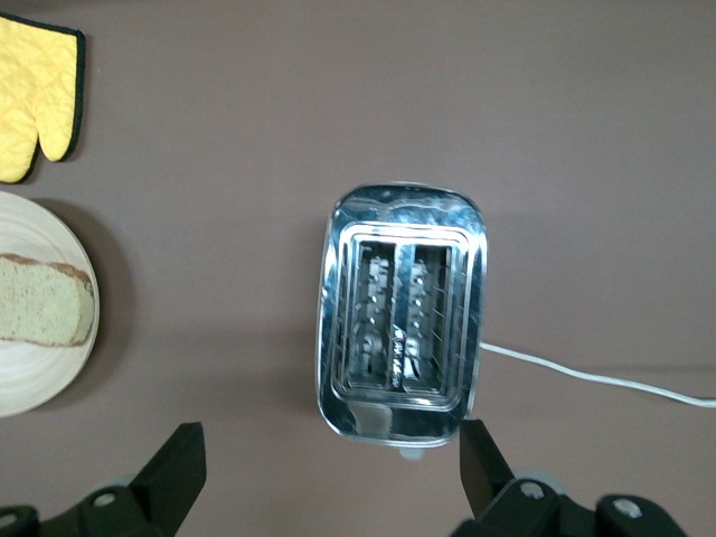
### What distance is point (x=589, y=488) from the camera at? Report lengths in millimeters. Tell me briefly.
The camera is separated from point (x=589, y=488) by 575 mm.

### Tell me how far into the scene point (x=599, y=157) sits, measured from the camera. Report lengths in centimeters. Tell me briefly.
The camera is separated from point (x=599, y=157) by 57.1 cm.

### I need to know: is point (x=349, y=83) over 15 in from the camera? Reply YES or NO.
YES

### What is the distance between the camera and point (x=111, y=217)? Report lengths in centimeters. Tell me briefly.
Relative to the camera, point (x=111, y=217) sits at a depth of 60.6 cm.

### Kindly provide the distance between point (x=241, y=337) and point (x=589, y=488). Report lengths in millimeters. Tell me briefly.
Point (x=589, y=488) lies at a distance from point (x=241, y=337) of about 512 mm.

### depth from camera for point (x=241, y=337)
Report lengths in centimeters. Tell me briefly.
The distance from the camera to point (x=241, y=337) is 59.6 cm.

